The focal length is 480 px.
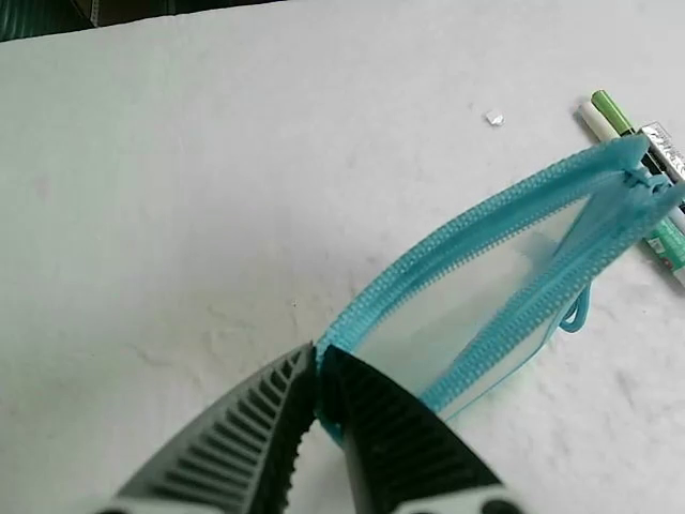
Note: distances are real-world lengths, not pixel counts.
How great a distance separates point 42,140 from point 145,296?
0.155 meters

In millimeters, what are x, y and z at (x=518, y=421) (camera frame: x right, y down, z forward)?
(103, 95, 283)

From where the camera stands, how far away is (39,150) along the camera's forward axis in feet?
1.204

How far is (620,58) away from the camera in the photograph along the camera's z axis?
36.9 centimetres

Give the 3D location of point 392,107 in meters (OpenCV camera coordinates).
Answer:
(0.038, -0.113, 0.365)

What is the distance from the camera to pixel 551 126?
354mm

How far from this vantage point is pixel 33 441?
11.84 inches

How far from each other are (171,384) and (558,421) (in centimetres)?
23.7

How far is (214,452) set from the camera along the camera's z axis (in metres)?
0.089

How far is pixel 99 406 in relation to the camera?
0.306m

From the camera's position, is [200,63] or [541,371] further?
[200,63]

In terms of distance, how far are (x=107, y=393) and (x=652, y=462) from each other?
12.87 inches

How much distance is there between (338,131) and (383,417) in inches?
11.41

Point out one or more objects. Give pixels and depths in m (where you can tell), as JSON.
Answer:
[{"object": "small white scrap", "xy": [492, 117], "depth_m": 0.358}, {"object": "white pen", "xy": [678, 217]}, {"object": "green marker", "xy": [612, 114], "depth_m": 0.332}]

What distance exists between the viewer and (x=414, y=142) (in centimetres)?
35.5

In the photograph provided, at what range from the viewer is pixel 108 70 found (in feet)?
1.270
